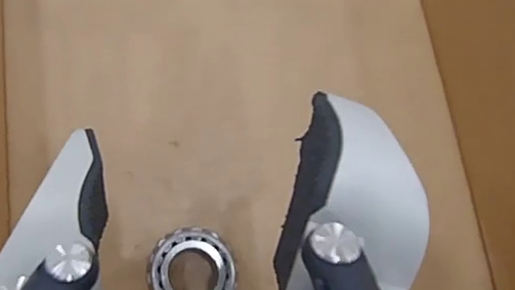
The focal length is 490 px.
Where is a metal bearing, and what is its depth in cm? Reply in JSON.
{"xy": [190, 276], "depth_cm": 19.8}
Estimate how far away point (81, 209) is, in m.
0.10
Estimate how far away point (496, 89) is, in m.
0.18
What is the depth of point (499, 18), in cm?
18.2
